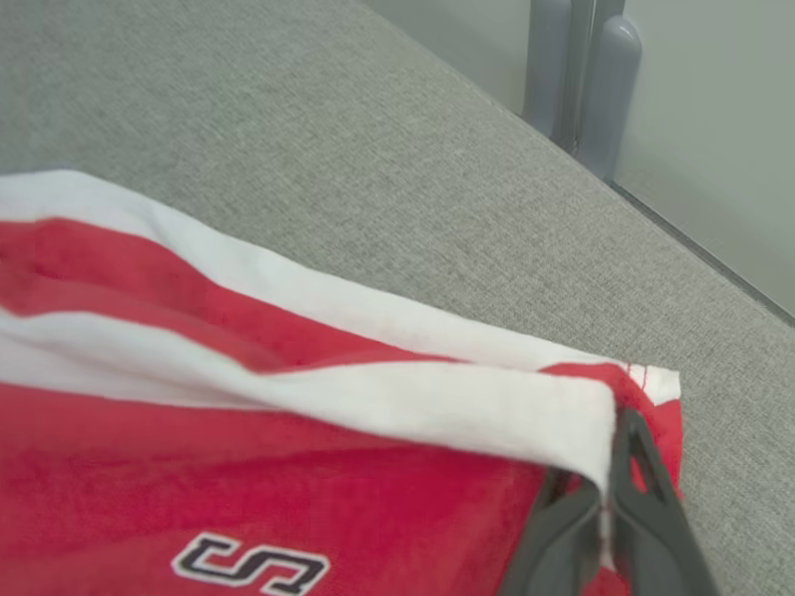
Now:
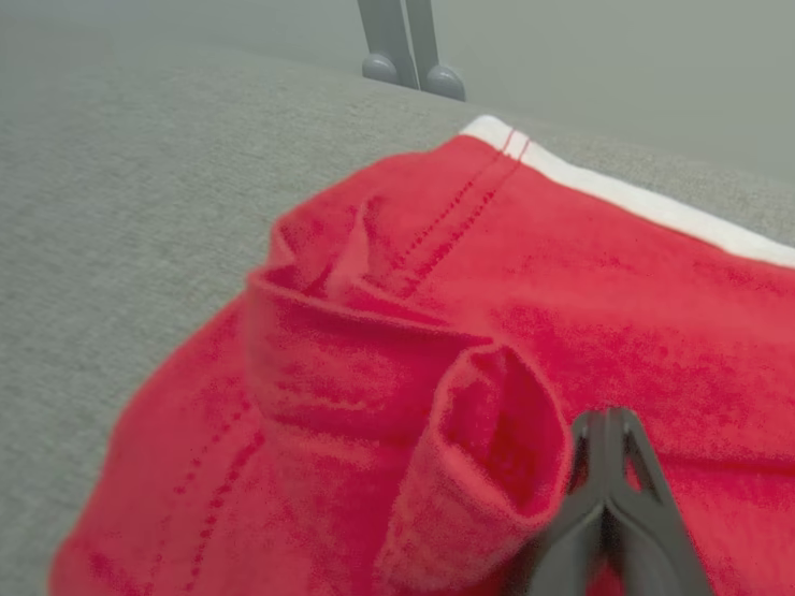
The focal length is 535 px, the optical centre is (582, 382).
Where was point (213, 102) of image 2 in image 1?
[231, 190]
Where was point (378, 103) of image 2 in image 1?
[442, 239]
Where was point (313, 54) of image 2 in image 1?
out of view
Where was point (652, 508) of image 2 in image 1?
on the gripper
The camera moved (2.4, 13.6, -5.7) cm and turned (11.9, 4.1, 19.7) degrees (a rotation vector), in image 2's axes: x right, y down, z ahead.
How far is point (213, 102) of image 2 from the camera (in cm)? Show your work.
In image 1: (231, 190)
Lens distortion: too large to triangulate
Depth: about 22.3 cm
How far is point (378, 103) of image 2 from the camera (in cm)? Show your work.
In image 1: (442, 239)
Lens distortion: small
With the camera's turn undone = (442, 239) rotated by (-11.9, -4.1, -19.7) degrees = (383, 411)
Disparity in y = 411 - 103 = 308 px
Pixels from centre = 411 - 382 = 29 px
Depth = (focal length * move down - pixels from centre * move ahead) / disparity = (535 * 13.6 - 29 * (-5.7)) / 308 = (7276 - (-165.3)) / 308 = 7441.3 / 308 = 24.2 cm
